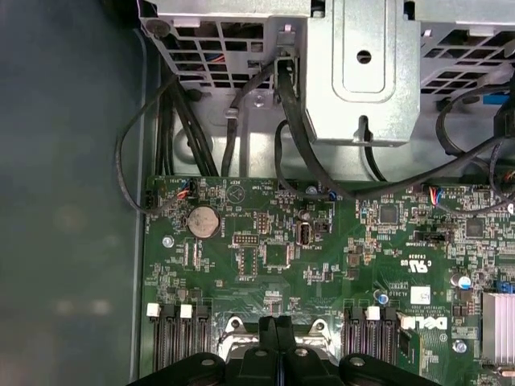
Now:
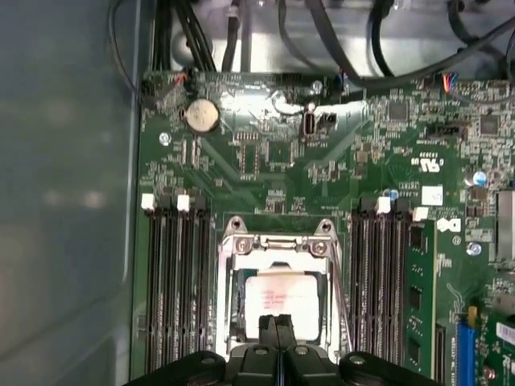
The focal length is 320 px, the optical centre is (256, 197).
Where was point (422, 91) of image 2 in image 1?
[411, 195]
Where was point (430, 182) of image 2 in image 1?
[418, 283]
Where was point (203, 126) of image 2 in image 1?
[204, 233]
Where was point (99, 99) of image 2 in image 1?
[107, 229]
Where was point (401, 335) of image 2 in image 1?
out of view
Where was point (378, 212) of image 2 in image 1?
[368, 319]
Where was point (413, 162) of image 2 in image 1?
[402, 263]
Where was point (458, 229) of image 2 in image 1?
[444, 327]
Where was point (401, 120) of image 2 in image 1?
[392, 223]
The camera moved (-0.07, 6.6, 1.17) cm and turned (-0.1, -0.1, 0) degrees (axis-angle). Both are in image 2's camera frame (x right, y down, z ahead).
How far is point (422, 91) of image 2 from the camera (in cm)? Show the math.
In image 1: (411, 195)
Lens distortion: small
Without the rotation = (411, 195) rotated by (0.1, 0.1, 0) degrees = (412, 194)
Disparity in y = 194 − 91 = 103 px
Pixels from centre = 194 − 197 = -3 px
Depth = (focal length × move down − pixels from centre × move ahead) / disparity = (320 × 6.6 − (-3) × 1.17) / 103 = (2112 − (-3.51)) / 103 = 2115.51 / 103 = 20.5 cm
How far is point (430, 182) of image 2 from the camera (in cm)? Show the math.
In image 1: (418, 283)
Lens distortion: small
Without the rotation = (418, 283) rotated by (0.1, 0.1, 0) degrees = (419, 282)
Disparity in y = 282 − 182 = 100 px
Pixels from centre = 282 − 197 = 85 px
Depth = (focal length × move down − pixels from centre × move ahead) / disparity = (320 × 6.6 − 85 × 1.17) / 100 = (2112 − 99.45) / 100 = 2012.55 / 100 = 20.1 cm
